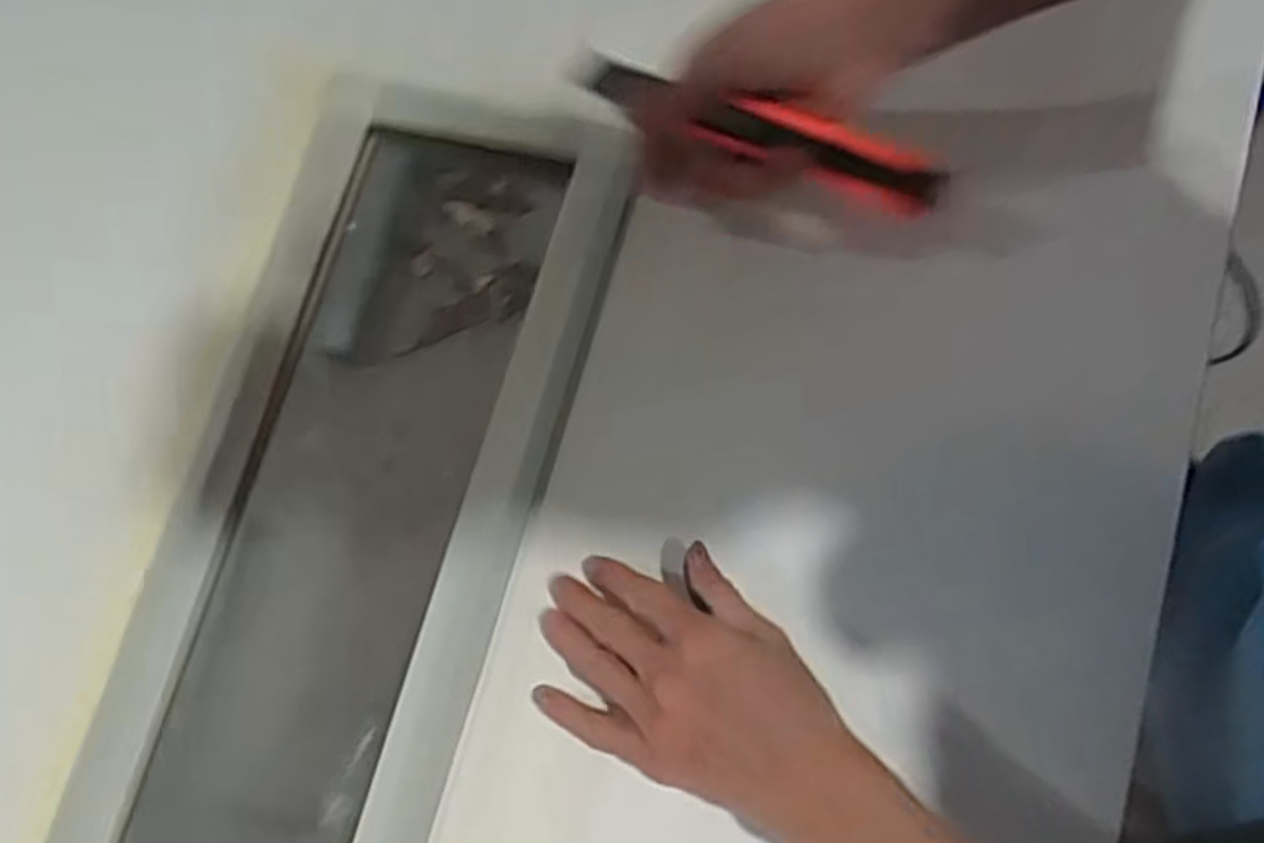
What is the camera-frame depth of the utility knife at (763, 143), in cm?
45.9
